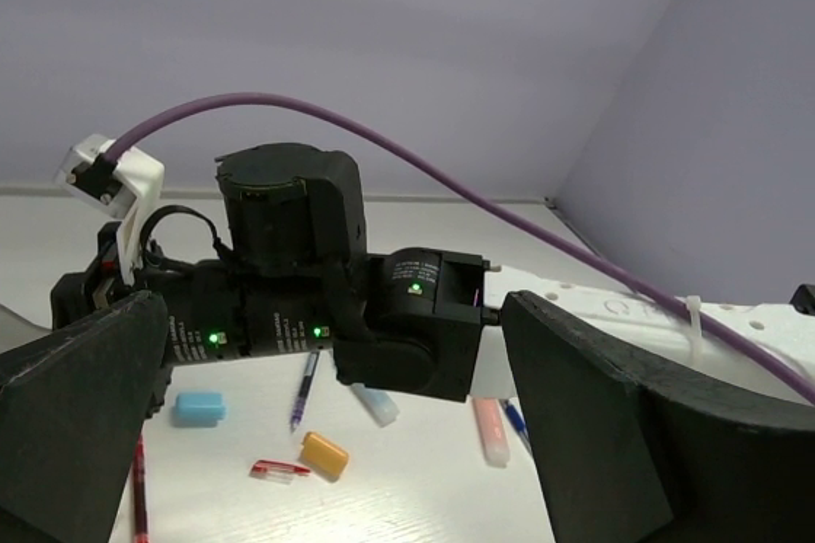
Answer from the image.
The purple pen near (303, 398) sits 423 mm from the gripper's fingertips.
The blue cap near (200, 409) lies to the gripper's left.
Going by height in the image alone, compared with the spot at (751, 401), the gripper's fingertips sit higher.
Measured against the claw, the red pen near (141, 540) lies left.
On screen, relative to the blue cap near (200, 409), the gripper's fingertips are higher.
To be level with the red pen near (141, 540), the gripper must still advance 7 mm.
